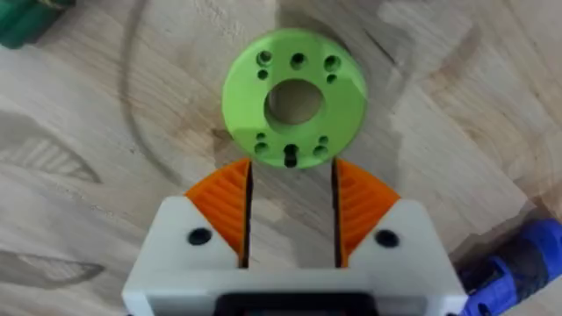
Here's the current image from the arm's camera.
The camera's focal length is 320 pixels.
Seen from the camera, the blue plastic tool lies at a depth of 9.7 inches.
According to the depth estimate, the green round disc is 7.1 inches from the camera.
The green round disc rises 0.8 inches from the tabletop.
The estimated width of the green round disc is 3.4 inches.
